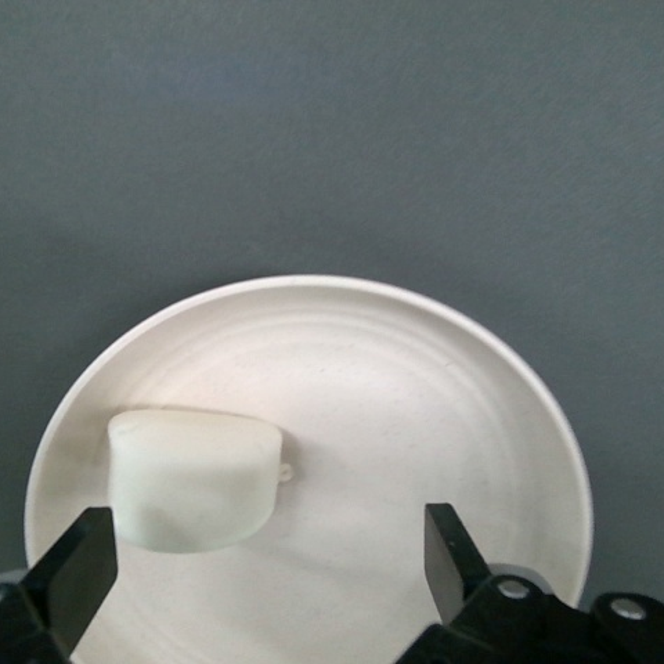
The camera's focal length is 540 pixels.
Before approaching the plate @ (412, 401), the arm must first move 0.050 metres right and 0.035 metres up.
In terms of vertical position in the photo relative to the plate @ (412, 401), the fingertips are further down.
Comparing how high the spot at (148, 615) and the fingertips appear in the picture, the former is lower.
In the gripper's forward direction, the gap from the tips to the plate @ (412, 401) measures 0.038 metres.
